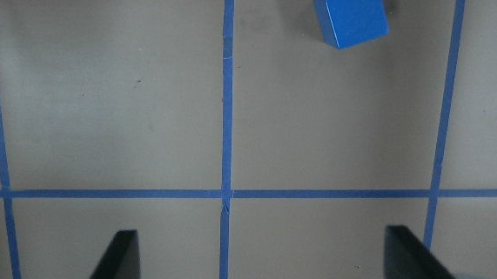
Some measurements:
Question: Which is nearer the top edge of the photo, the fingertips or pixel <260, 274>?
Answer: The fingertips.

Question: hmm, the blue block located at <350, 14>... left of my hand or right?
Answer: Right.

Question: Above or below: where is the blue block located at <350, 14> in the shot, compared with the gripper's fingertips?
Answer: Above.

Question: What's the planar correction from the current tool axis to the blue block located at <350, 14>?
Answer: Right: 9.7 cm, then up: 10.4 cm.

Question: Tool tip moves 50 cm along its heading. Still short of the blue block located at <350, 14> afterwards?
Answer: No.

